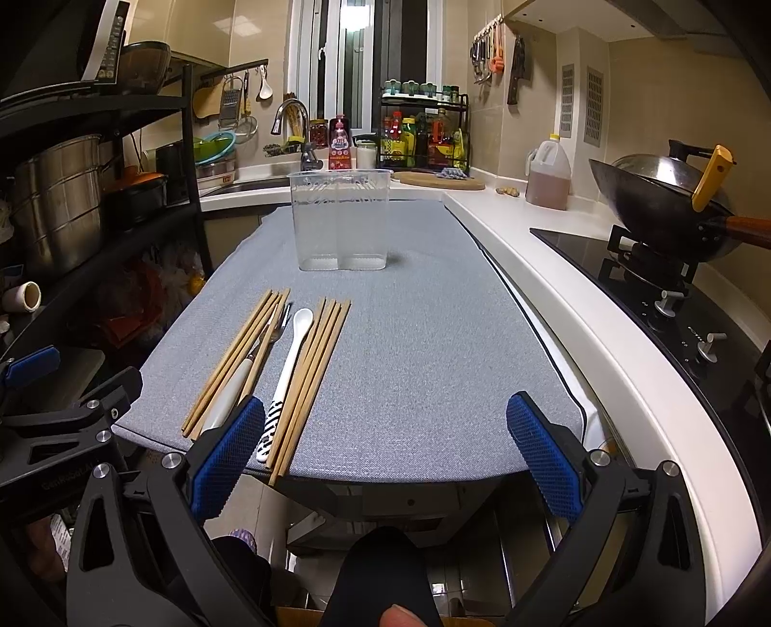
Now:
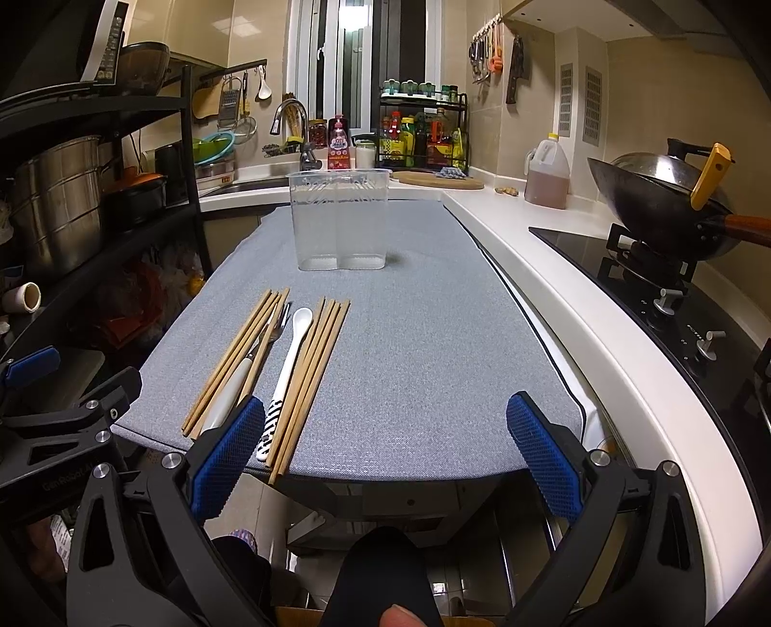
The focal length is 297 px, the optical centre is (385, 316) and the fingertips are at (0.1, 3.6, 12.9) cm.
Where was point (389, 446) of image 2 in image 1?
[389, 447]
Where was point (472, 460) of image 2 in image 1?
[473, 462]
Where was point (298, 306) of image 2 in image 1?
[298, 306]
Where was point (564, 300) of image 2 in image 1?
[569, 298]
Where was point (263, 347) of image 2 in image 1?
[263, 347]
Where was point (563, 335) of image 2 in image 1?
[563, 336]
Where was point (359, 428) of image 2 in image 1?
[360, 429]
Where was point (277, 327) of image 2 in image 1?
[278, 327]
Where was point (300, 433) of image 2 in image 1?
[300, 435]
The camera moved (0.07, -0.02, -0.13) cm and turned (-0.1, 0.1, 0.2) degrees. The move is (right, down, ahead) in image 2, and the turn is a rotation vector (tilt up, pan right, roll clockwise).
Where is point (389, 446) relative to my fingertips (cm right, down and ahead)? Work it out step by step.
Same point in image 1: (389, 447)
Lens distortion: small
Without the rotation = (389, 447) rotated by (0.1, -0.1, -0.2) degrees = (389, 446)
Disparity in x = 389 − 389 = 0 px, too small to triangulate
Depth by eye ≈ 20.8 cm
Right of the camera ≈ 0.3 cm
Down from the camera ≈ 9.8 cm
Offset = (right, down, depth) − fingertips = (0.3, 9.8, 20.8) − (0.1, 3.6, 12.9) = (0.2, 6.2, 7.9) cm
Is that point where the fingertips would close? no
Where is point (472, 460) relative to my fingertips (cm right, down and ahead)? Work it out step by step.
Same point in image 1: (473, 462)
Lens distortion: too large to triangulate
Depth by eye ≈ 19.6 cm
Right of the camera ≈ 6.5 cm
Down from the camera ≈ 10.8 cm
Offset = (right, down, depth) − fingertips = (6.5, 10.8, 19.6) − (0.1, 3.6, 12.9) = (6.4, 7.2, 6.7) cm
Is that point where the fingertips would close? no
